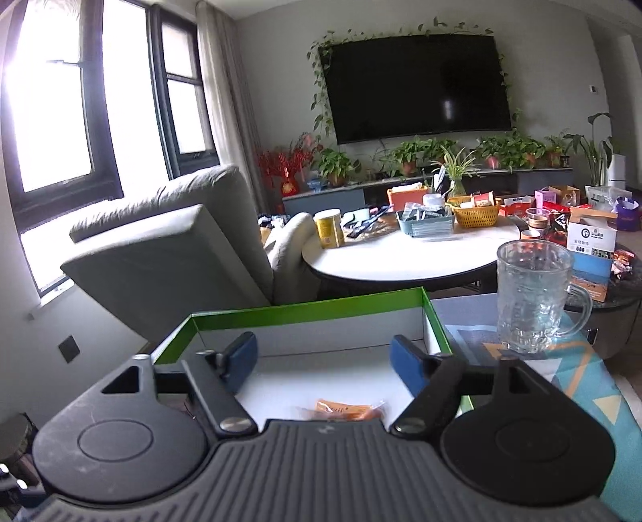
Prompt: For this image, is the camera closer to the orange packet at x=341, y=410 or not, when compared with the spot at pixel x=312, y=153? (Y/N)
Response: Y.

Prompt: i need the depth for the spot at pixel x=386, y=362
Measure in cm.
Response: 30.5 centimeters.

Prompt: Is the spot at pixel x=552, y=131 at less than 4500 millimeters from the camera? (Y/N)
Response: Y.

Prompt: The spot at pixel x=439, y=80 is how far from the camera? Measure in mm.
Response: 2028 millimeters.

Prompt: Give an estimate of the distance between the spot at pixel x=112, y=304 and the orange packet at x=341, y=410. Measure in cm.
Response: 83.9 centimeters.

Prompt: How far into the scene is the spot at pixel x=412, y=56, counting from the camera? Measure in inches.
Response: 77.8 inches.

